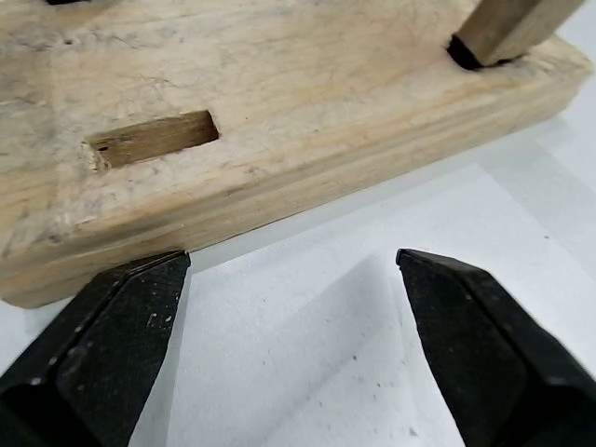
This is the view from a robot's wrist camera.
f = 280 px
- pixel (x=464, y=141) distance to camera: 13 centimetres
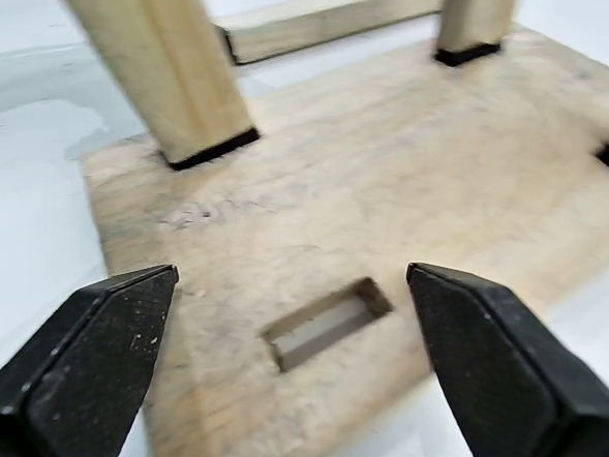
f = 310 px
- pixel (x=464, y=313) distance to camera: 7 centimetres
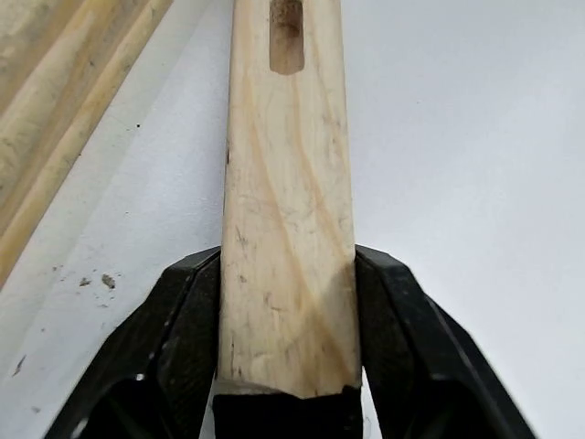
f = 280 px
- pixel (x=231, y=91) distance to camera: 9 centimetres
